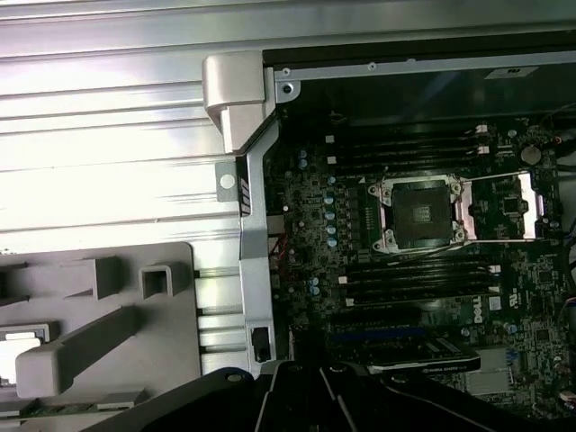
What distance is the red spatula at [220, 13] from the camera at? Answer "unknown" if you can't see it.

unknown

Tell me the distance from the viewpoint to the spot at [448, 131].

0.353 meters

Point to a grey fixture, then give the depth in m. Answer "unknown" if you can't see it.

[100, 298], 0.330 meters

What's the z-distance of the spot at [491, 131] from the camera?

0.356 meters

